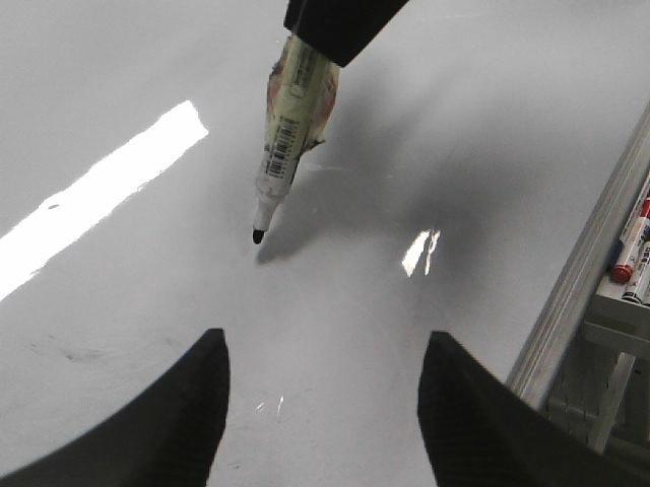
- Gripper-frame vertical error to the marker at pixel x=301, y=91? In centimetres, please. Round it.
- Move the gripper 5 centimetres up.
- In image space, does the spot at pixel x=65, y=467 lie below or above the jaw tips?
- The spot at pixel x=65, y=467 appears below the jaw tips in the picture.
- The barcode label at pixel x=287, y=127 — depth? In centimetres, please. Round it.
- 19 centimetres.
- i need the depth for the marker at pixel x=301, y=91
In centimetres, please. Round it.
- 18 centimetres.
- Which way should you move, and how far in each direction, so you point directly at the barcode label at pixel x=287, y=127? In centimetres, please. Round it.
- Left: 1 centimetre, then up: 4 centimetres.
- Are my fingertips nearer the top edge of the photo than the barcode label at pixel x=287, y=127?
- No.
